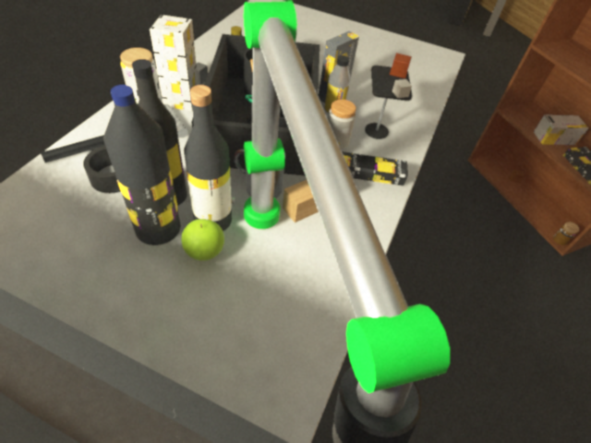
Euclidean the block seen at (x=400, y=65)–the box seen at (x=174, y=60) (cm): 52.2
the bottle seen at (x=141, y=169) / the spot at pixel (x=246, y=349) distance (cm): 33.5
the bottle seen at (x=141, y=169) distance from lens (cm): 65.6
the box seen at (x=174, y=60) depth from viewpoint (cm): 97.6
